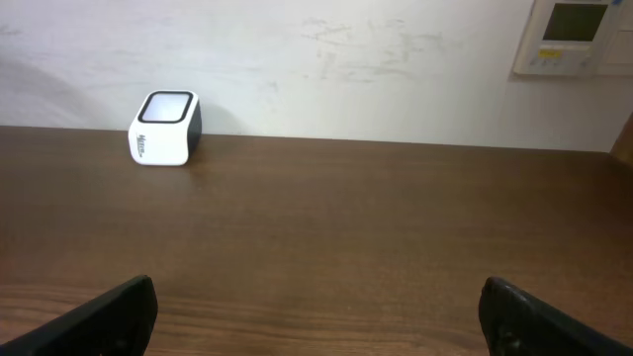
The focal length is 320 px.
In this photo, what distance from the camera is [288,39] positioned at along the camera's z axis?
0.546 m

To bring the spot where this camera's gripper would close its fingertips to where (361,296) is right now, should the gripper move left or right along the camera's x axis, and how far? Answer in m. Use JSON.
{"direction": "right", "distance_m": 0.045}

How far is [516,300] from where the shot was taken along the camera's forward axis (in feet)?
0.256

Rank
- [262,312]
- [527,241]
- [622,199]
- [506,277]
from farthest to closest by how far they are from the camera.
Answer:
[622,199], [527,241], [506,277], [262,312]

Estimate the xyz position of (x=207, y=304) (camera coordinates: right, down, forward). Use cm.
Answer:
(-9.6, 11.5, 28.9)

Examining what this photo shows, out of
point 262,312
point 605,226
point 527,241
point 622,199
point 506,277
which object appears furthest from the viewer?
point 622,199

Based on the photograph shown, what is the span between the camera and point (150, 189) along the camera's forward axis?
1.484ft

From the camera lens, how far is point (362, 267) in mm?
337

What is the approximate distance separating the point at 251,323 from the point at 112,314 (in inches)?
8.62

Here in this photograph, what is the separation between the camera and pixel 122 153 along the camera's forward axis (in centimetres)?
54.5

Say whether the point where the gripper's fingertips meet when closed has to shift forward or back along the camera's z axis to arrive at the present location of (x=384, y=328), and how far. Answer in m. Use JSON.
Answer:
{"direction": "forward", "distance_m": 0.180}

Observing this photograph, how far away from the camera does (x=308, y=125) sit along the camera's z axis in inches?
24.51

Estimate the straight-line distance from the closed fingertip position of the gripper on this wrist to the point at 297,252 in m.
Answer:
0.263

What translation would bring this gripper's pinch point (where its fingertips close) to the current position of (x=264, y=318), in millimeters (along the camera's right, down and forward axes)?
(-42, 89, 183)

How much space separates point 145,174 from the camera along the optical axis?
48.8 centimetres

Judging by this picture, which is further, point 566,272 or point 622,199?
point 622,199

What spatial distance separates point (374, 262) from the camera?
0.344m

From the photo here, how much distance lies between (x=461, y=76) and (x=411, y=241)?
1.158 ft

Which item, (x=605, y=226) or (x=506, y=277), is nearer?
(x=506, y=277)

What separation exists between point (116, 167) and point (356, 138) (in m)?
0.422

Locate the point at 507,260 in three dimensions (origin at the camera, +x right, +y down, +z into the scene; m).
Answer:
(0.216, 0.093, 0.354)

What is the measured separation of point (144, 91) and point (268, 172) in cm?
30.2

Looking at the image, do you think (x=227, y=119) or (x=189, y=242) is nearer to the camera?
(x=189, y=242)

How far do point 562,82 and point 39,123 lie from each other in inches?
39.24

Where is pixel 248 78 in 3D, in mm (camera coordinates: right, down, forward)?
(-117, -178, 580)

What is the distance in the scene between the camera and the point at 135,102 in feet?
1.990

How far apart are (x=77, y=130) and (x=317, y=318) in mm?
623
